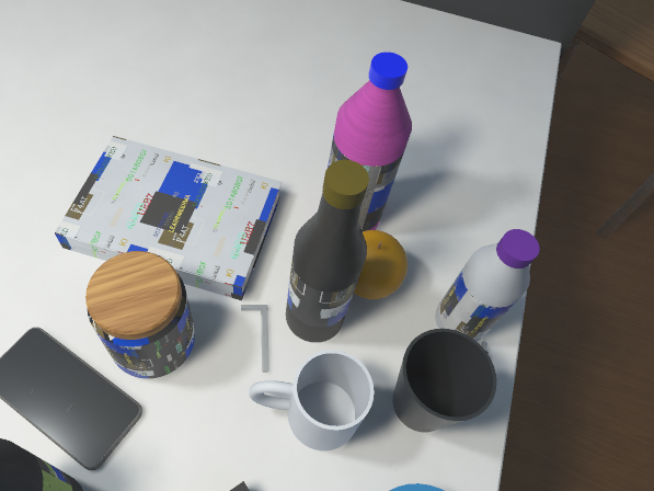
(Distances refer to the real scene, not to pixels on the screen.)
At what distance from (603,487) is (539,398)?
0.20 metres

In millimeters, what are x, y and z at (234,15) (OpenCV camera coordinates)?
(-131, -327, 805)

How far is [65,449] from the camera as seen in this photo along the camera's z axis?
19.01 inches

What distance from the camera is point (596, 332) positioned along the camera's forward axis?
1361 millimetres

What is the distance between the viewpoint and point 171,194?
603 millimetres

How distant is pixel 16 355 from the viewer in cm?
51.8

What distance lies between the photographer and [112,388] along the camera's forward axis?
514mm

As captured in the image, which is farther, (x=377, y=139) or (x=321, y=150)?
(x=321, y=150)

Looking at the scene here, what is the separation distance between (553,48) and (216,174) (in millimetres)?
535

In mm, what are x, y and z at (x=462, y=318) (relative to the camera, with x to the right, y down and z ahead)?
(127, 68, 545)

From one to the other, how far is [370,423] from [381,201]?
0.714 feet

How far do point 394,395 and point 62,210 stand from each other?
1.323 feet

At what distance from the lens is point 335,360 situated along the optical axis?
49.2 cm

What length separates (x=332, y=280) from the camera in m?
0.45

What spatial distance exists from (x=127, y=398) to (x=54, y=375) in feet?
0.24

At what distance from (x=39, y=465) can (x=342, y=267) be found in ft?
0.84

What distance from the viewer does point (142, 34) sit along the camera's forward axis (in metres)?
0.77

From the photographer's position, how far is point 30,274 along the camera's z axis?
0.57 metres

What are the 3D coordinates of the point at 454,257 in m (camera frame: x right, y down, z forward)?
(0.140, 0.013, 0.639)
